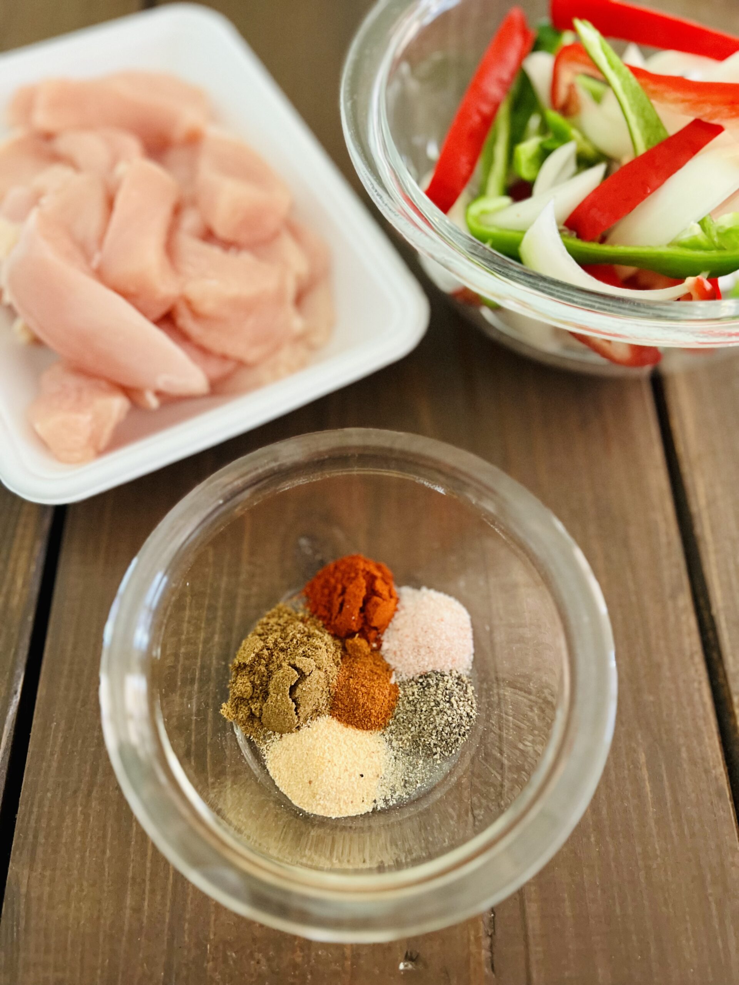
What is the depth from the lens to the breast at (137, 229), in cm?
25.9
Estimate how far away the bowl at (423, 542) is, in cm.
20.1
